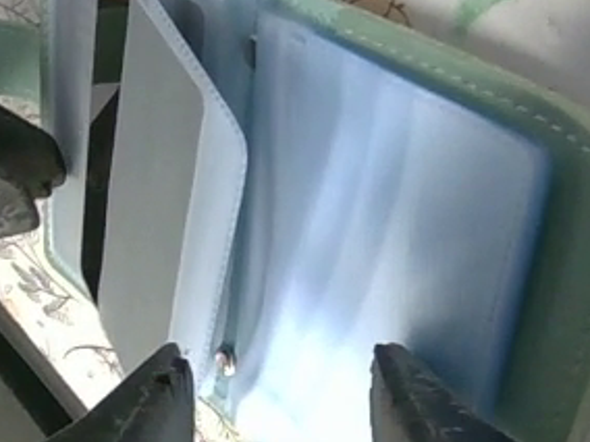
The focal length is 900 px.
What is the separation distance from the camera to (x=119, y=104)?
0.594 ft

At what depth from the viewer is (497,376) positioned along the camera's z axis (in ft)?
0.42

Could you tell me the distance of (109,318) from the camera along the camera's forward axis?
202 mm

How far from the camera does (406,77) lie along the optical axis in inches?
5.13

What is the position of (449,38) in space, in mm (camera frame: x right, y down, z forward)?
(23, -27, 133)

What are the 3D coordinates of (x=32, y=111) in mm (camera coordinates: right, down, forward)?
(-72, -30, 245)

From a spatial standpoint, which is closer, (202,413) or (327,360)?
(327,360)

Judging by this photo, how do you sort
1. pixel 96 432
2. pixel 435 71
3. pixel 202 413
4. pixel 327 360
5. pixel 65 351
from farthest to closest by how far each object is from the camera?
pixel 65 351
pixel 202 413
pixel 327 360
pixel 435 71
pixel 96 432

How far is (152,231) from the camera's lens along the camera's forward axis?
0.18 m

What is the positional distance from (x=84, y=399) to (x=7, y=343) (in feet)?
0.18

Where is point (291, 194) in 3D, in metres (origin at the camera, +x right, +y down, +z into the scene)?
(-0.001, -0.005, 0.155)

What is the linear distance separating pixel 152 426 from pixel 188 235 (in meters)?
0.06

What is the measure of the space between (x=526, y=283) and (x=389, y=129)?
3.1cm

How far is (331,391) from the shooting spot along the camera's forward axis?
0.537 feet

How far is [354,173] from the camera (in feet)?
0.47

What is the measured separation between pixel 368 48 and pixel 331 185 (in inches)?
0.92

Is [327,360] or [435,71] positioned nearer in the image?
[435,71]

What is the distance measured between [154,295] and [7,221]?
4.0cm

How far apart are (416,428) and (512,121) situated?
4.3 cm

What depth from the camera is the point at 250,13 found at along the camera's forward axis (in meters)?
0.15

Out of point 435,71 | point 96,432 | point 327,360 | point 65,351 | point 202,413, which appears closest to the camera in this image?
point 96,432

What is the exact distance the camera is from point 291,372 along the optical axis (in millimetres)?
171
